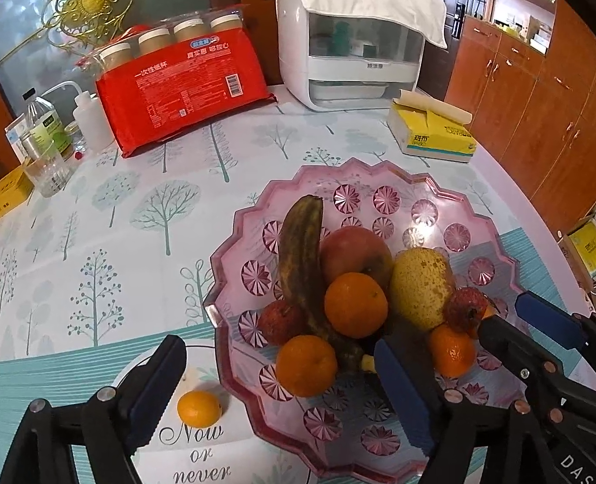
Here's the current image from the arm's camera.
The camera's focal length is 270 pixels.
Operator: How far into the scene is the spot at pixel [231, 380], counting from the camera, in inches? Digits only.
Robot: 5.5
Operator: For the spot at pixel [453, 84] and the spot at pixel [231, 345], which is farther from the camera?
Robot: spot at pixel [453, 84]
Operator: Under 1 inch from the camera, the spot at pixel [446, 391]? True or false?
Robot: false
Operator: Report the depth value at the spot at pixel [482, 357]. [inches] Digits only.
Robot: 7.0
Operator: Compare the depth of the spot at pixel [191, 441] and the spot at pixel [484, 206]. Which is farther?
Robot: spot at pixel [484, 206]
